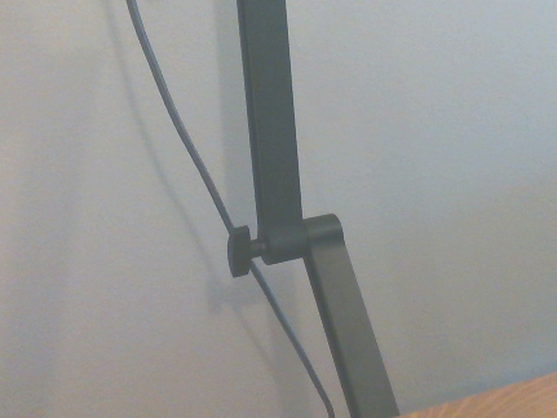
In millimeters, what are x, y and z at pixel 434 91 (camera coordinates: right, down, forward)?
(133, -100, 659)

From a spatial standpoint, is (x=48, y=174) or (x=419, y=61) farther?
(x=419, y=61)

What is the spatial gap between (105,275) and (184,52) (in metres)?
0.19

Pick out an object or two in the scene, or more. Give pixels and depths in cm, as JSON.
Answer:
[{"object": "pale wall", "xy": [539, 55], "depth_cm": 68.2}]

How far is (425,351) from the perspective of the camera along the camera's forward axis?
792mm

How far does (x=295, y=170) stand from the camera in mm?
476

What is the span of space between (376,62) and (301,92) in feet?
0.22

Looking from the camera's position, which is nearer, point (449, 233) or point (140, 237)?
point (140, 237)

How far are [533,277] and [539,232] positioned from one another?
2.08 inches

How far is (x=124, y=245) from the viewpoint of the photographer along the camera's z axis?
622mm

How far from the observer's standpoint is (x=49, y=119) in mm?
559

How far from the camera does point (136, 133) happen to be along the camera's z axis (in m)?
0.59

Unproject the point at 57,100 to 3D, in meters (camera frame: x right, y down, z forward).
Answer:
(-0.155, -0.077, 0.554)

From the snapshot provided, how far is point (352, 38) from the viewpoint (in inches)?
24.02

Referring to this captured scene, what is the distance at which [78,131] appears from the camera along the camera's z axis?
1.868ft

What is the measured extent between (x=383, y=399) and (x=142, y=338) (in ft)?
0.86

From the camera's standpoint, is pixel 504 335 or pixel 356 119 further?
pixel 504 335

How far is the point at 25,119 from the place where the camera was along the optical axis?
0.55 m
